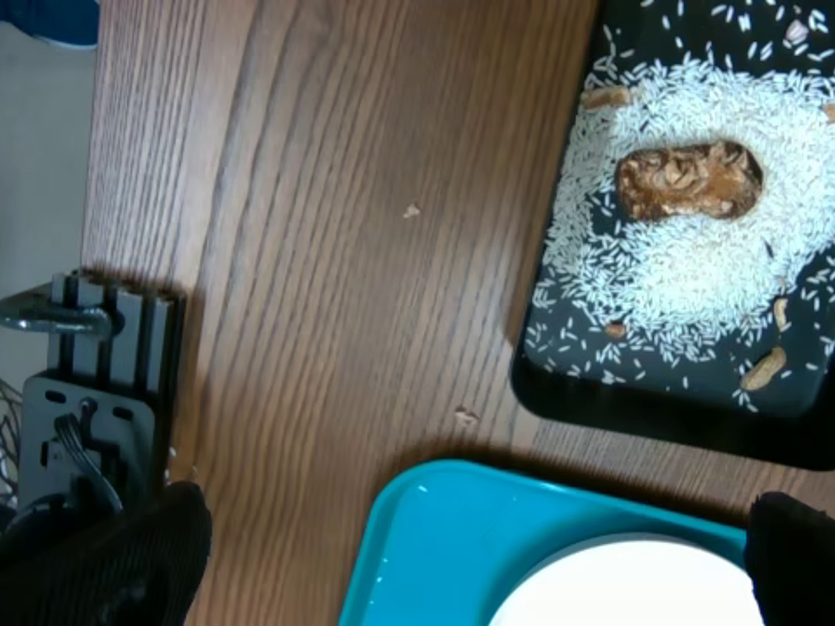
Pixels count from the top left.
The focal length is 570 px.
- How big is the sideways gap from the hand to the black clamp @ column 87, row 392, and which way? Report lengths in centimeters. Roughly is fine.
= left: 20
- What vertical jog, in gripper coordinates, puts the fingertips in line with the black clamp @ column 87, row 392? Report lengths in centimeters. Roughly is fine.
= down: 9
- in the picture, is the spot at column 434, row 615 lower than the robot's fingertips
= yes
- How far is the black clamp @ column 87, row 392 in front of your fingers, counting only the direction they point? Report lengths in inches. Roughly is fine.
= 7
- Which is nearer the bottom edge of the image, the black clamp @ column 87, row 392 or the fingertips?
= the fingertips
